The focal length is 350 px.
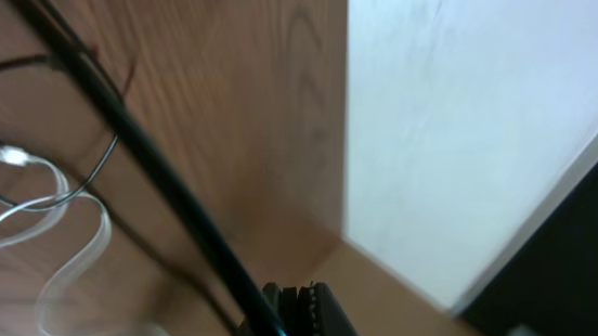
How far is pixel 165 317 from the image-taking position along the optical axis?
1.939 ft

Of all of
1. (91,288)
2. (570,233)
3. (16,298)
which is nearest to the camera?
(16,298)

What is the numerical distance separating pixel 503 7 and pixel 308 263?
0.765m

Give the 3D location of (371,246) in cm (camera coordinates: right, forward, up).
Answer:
(21.2, 103.6, -23.2)

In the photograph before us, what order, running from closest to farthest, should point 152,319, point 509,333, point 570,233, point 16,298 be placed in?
1. point 16,298
2. point 152,319
3. point 570,233
4. point 509,333

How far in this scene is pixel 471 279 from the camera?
0.784 meters

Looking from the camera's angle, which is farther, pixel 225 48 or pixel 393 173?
pixel 393 173

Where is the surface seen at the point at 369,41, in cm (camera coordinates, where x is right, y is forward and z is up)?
(10.8, 54.3, 19.3)

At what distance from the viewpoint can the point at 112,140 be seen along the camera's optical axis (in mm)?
357

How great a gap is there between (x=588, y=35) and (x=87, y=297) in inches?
24.94

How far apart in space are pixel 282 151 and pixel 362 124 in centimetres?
18.5

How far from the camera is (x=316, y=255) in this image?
994 mm

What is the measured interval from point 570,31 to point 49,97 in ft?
1.619

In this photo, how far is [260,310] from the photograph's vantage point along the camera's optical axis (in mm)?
74

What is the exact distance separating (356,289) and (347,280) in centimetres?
3.9

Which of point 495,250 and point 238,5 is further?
point 495,250

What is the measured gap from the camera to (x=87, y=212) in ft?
1.238

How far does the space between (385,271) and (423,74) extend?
670mm

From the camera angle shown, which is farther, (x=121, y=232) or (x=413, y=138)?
(x=413, y=138)

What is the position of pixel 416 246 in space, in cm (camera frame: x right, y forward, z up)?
(28.7, 85.7, -19.2)

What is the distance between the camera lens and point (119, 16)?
305mm

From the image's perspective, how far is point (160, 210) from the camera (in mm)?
458

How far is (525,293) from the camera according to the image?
0.796 m
